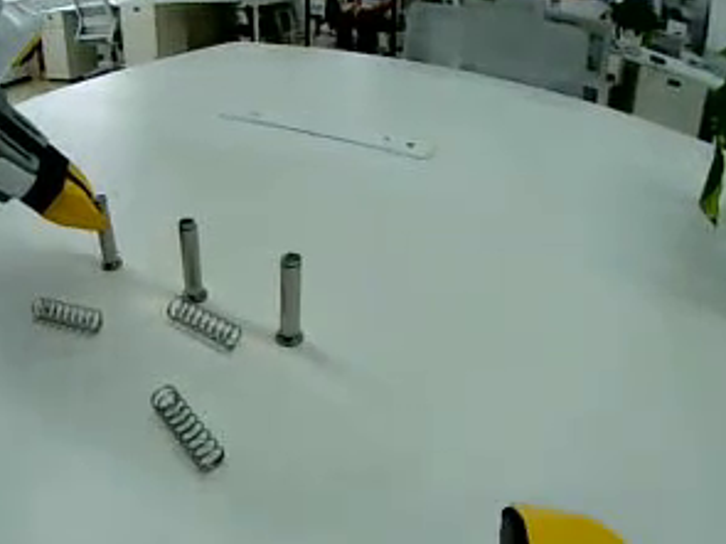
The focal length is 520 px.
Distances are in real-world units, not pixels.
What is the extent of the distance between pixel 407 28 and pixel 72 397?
45.88 inches

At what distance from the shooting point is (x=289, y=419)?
0.26 m

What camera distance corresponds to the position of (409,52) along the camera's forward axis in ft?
3.85

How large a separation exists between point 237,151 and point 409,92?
0.41 m

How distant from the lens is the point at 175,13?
3.47m

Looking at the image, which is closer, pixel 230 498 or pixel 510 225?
pixel 230 498

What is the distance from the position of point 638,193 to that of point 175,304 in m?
0.56

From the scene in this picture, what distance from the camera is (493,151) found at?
0.64m

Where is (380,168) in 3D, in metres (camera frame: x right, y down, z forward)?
(0.021, -0.110, 0.555)

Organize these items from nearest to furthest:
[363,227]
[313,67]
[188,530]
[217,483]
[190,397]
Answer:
[188,530], [217,483], [190,397], [363,227], [313,67]

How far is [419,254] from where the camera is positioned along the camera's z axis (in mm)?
409

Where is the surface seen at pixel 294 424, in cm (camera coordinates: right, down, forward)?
(-3.3, 7.8, 25.6)

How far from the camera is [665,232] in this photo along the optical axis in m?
0.50

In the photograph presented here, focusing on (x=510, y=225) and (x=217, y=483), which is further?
(x=510, y=225)

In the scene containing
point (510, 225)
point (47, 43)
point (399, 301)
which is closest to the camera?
point (399, 301)

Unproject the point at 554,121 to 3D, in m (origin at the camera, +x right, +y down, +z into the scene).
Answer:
(0.333, -0.245, 0.810)

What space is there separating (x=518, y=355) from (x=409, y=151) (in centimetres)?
34.8

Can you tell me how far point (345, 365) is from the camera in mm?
297

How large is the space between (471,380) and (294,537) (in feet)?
0.46

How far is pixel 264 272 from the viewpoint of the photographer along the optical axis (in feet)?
1.21

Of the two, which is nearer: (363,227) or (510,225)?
(363,227)

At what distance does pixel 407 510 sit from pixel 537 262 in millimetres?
260

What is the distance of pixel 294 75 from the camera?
3.043ft
